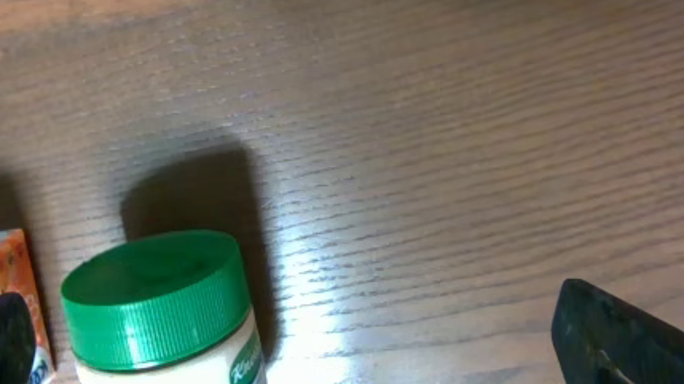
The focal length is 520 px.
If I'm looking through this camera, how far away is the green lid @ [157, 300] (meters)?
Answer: 0.161 m.
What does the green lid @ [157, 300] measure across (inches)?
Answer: 2.3 in.
